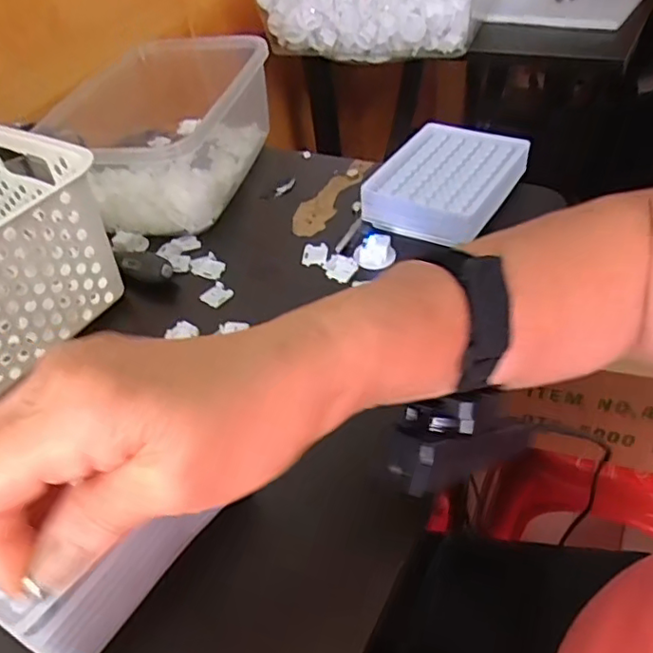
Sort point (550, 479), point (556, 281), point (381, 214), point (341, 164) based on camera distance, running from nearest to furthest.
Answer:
point (556, 281)
point (381, 214)
point (341, 164)
point (550, 479)

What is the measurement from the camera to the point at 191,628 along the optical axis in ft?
1.089

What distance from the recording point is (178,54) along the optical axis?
0.648 metres

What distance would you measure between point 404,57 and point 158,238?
1.359 feet

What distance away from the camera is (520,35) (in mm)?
801

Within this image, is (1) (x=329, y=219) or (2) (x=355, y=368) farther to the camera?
(1) (x=329, y=219)

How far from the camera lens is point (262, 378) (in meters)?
0.191

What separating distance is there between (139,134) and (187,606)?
560mm

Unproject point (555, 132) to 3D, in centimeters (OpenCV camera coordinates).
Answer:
(34.7, -29.0, 91.7)

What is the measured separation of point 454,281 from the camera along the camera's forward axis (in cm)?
24.9

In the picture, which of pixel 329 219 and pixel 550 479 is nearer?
pixel 329 219

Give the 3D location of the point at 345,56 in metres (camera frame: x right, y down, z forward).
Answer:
(0.024, -0.339, 0.778)

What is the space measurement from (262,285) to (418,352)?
265 mm

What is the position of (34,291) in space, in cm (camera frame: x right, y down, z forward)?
(-20.1, -2.3, 41.1)

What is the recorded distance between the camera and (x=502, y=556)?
0.501m

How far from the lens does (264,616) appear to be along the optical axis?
1.123 ft

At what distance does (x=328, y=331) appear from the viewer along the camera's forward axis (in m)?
0.216

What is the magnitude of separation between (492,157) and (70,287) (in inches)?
14.23

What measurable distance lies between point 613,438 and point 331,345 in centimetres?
54.9

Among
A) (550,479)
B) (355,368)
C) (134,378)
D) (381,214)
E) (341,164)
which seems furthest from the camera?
(550,479)

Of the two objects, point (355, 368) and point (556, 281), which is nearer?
point (355, 368)

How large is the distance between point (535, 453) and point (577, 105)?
518 mm

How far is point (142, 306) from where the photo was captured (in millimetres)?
499
